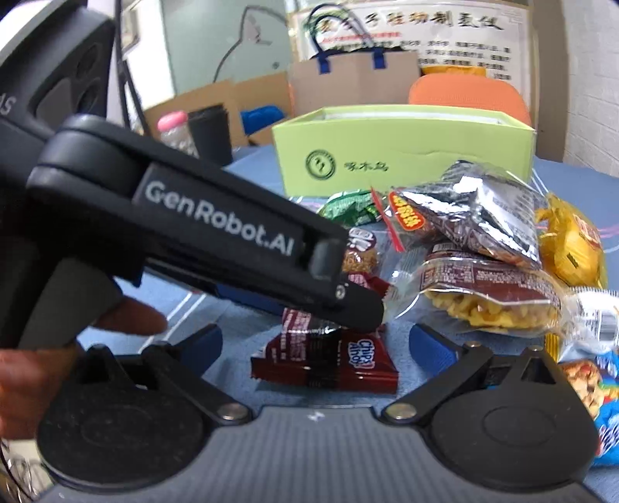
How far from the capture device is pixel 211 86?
0.58 metres

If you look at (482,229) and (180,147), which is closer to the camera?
(482,229)

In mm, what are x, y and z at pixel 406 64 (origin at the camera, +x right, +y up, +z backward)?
(264, 587, -704)

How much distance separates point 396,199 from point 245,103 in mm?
888

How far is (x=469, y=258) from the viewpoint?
0.14 meters

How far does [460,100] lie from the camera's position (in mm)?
610

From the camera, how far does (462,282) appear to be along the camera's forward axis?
5.03 inches

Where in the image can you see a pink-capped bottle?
(174, 131)

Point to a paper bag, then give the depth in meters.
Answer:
[352, 83], 0.779 meters

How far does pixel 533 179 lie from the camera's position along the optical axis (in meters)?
0.32

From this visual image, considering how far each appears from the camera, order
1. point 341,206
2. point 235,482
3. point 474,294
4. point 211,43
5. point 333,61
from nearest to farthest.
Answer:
point 235,482 → point 474,294 → point 341,206 → point 333,61 → point 211,43

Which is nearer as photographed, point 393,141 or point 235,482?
point 235,482

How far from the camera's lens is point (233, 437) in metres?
0.05

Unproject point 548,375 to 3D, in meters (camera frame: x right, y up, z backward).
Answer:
(0.069, -0.035, -0.061)

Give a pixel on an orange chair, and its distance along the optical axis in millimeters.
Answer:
(468,92), 597 millimeters

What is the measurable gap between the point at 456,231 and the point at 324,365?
0.09 metres

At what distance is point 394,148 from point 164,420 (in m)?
0.28

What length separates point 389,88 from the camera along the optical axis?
75.6 centimetres

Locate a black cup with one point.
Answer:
(211, 133)

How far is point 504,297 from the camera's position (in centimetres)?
11.4

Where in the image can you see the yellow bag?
(572, 243)

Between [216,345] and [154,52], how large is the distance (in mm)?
1935
